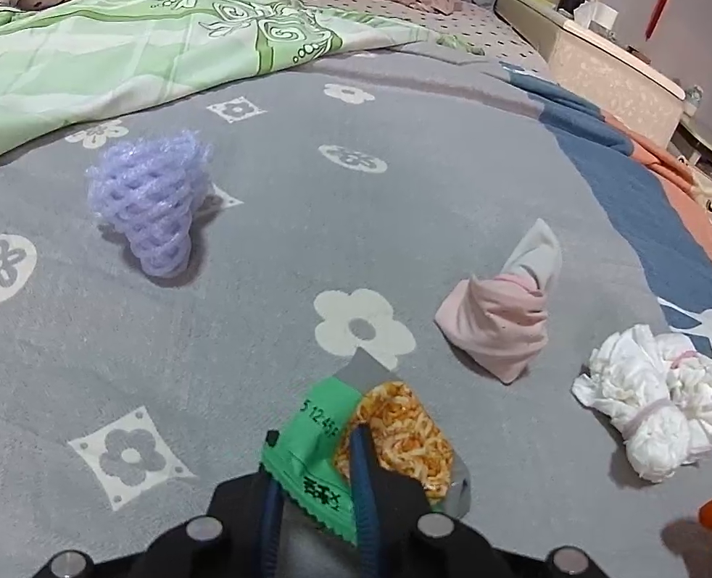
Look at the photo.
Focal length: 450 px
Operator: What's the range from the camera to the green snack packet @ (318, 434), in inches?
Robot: Around 4.4 in.
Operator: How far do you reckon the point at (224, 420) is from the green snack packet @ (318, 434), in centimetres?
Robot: I get 5.9 cm.
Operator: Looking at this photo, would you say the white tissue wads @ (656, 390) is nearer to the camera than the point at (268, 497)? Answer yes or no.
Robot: No.
